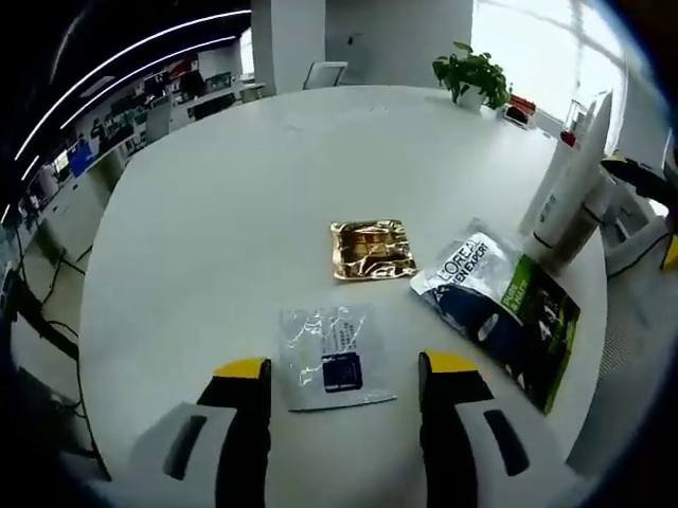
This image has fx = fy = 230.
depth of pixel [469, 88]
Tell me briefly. The depth of pixel [469, 88] is 65.1 cm.
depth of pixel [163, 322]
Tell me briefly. The depth of pixel [163, 322] is 13.0 cm.
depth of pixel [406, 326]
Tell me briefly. The depth of pixel [406, 326] is 13.5 cm.
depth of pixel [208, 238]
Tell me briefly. The depth of pixel [208, 238] is 18.8 cm.
